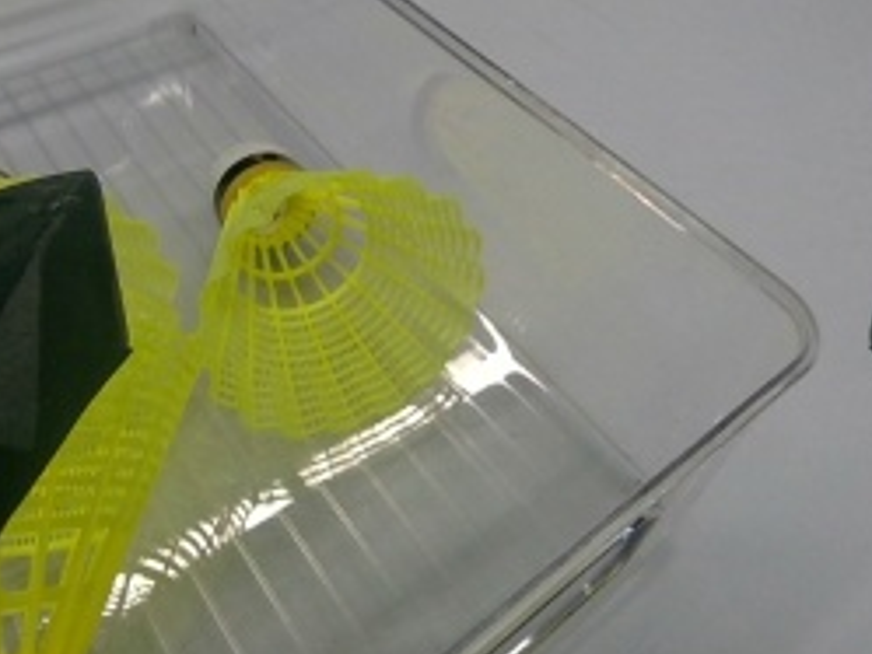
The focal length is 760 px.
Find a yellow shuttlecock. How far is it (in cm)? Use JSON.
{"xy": [344, 274], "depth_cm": 20.5}
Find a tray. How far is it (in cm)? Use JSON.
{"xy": [404, 543], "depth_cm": 16.5}
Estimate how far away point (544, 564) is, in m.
0.164
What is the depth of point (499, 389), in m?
0.192
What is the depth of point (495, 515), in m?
0.170
